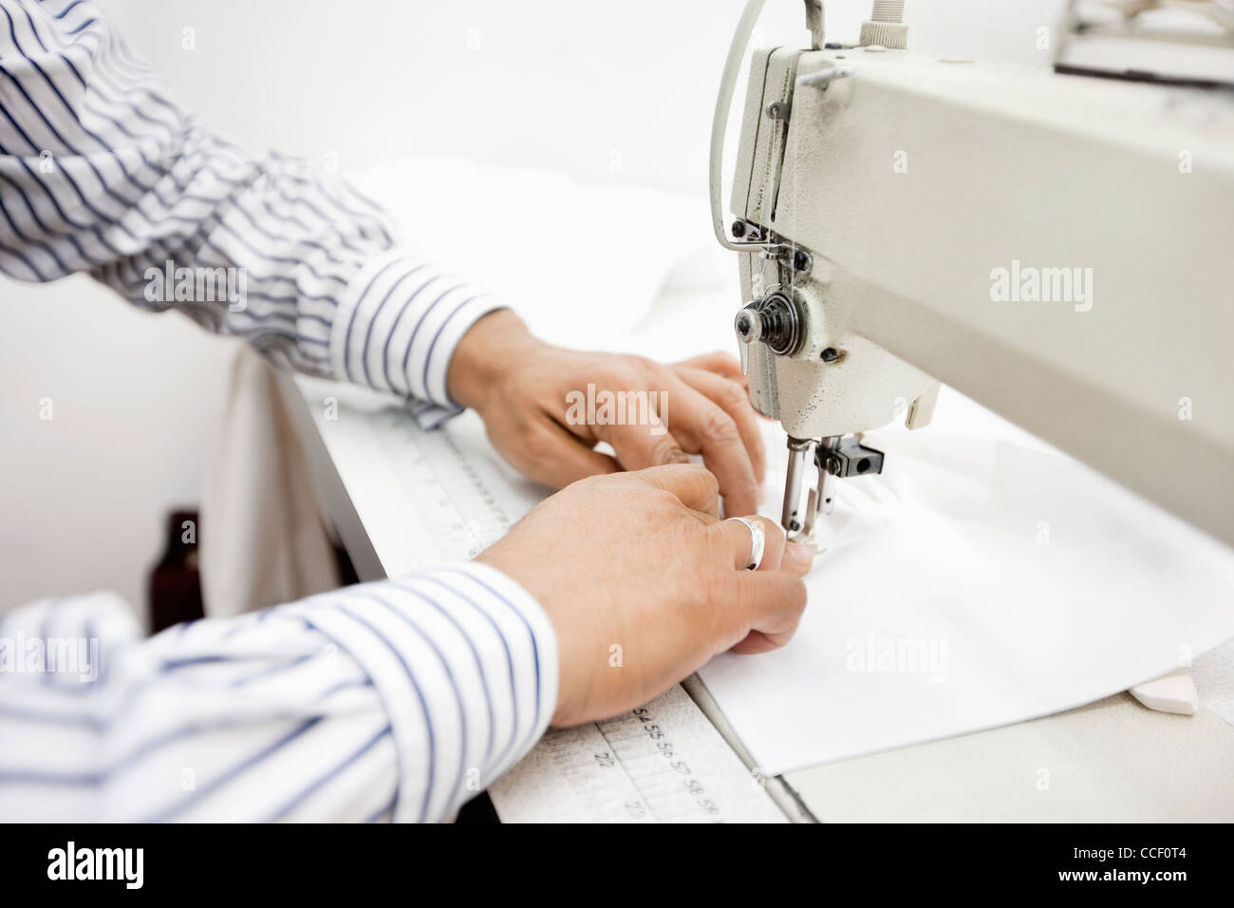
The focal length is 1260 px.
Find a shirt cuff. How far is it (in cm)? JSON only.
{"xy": [448, 676], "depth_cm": 56.3}
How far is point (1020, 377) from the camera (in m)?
0.584
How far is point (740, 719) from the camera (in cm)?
65.1
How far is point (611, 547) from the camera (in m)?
0.645
